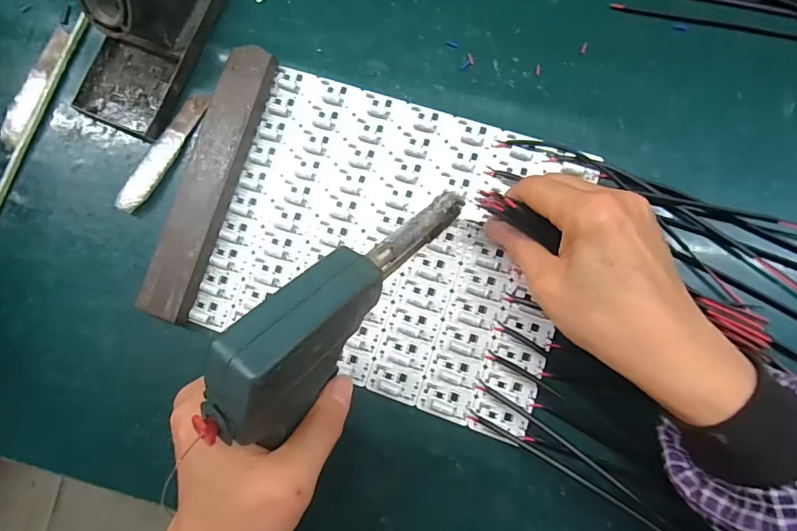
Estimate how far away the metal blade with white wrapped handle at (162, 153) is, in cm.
32.9
